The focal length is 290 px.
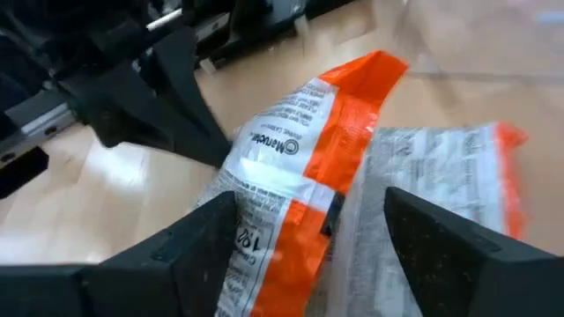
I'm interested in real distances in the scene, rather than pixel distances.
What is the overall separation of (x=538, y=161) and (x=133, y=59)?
213mm

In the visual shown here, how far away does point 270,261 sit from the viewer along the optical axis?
9.6 centimetres

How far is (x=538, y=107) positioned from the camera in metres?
0.157

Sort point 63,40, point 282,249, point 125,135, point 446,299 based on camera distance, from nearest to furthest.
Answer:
1. point 446,299
2. point 282,249
3. point 63,40
4. point 125,135

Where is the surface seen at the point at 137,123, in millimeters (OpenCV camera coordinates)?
(-81, -20, 159)

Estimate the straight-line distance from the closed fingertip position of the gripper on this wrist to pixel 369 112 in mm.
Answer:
44

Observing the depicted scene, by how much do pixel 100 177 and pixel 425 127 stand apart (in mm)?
287

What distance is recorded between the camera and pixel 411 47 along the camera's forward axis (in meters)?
0.218

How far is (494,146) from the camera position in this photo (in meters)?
0.151

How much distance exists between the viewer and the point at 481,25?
0.203 meters

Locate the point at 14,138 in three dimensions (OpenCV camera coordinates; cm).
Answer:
(-12.2, -0.9, 12.8)

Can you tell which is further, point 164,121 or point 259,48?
point 259,48

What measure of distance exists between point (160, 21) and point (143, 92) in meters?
0.043

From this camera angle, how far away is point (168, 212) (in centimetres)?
21.7

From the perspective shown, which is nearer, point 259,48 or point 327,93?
point 327,93

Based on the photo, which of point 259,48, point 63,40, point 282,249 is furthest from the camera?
point 259,48

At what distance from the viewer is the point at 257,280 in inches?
3.78

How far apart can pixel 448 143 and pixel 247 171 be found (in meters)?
0.123

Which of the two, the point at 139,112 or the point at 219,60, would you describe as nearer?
the point at 139,112

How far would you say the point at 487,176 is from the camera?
145 millimetres

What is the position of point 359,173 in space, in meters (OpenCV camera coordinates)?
(0.047, 0.009, 0.176)

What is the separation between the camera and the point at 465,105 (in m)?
0.174

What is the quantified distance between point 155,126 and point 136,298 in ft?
0.395

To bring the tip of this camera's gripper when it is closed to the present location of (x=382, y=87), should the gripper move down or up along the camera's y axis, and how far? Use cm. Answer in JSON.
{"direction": "up", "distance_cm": 4.7}

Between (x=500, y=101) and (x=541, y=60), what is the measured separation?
38 mm

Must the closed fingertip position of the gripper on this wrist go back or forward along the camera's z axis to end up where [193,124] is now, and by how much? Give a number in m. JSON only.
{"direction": "forward", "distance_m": 0.054}

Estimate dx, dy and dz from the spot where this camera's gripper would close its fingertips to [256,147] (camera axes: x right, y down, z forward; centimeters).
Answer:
(-2.1, -2.3, 0.0)
